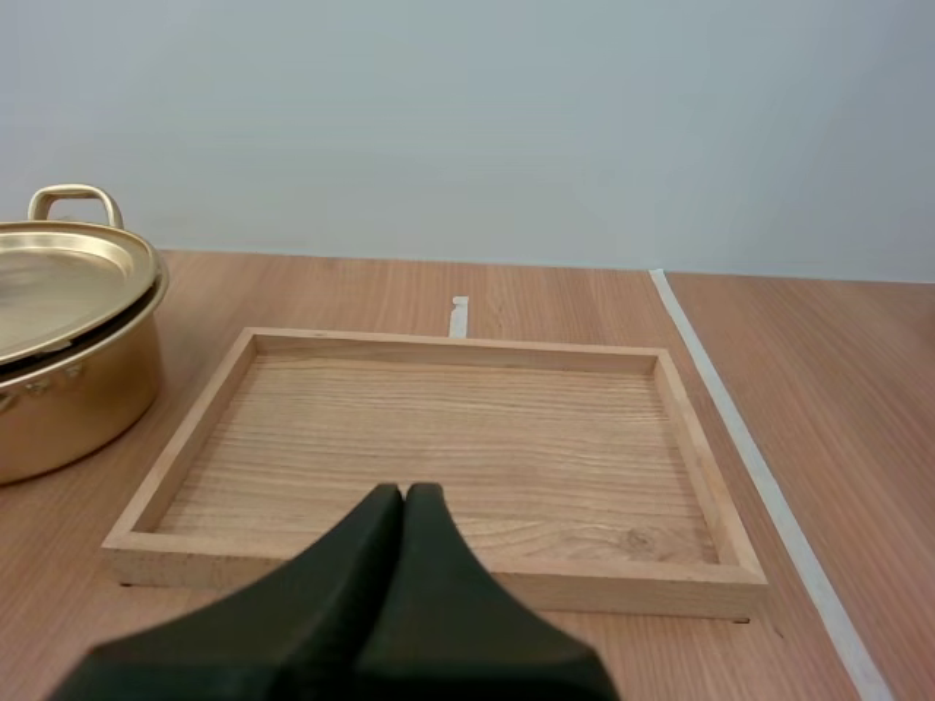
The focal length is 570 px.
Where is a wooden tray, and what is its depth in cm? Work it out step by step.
Location: (570, 456)
Opposite edges: (161, 455), (725, 485)
Span in the image = √((725 − 161)² + (485 − 455)²) = 565 px
True span ≈ 25.8 cm
Distance from the camera = focal length × true span / span in the image = 570 × 25.8 / 565 = 26.0 cm
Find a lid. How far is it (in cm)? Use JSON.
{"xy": [69, 273], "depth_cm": 29.3}
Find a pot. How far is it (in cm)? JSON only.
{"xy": [85, 380], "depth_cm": 25.9}
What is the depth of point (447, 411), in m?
0.313
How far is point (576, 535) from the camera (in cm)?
25.0
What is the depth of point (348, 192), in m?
0.444
